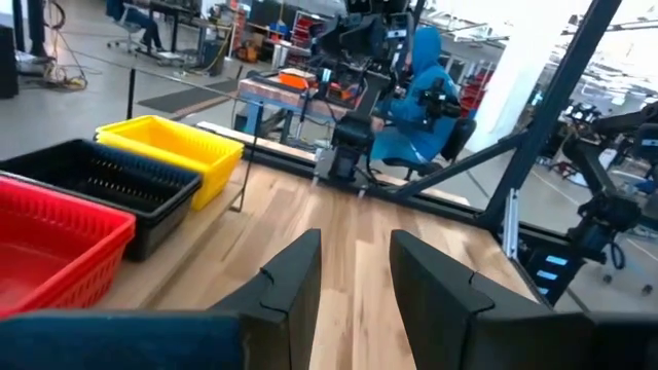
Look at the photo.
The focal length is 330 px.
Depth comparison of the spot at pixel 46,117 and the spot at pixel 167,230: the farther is the spot at pixel 46,117.
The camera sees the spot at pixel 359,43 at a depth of 0.536 metres.
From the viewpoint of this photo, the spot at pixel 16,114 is 2.560 metres away.
